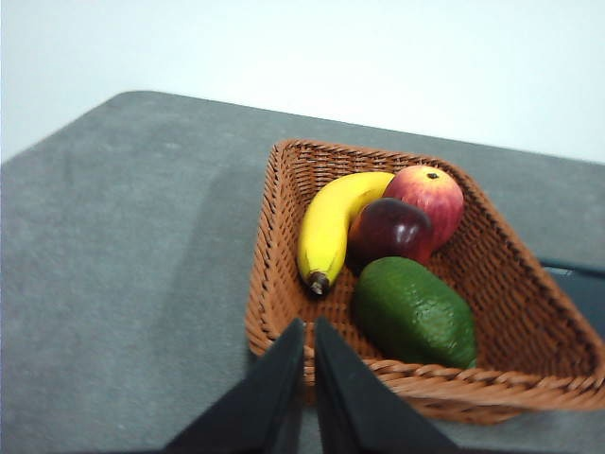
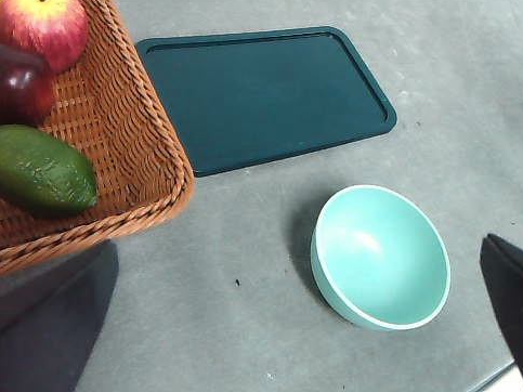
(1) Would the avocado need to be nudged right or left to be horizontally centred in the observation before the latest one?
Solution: left
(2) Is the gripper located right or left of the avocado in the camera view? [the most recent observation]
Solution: right
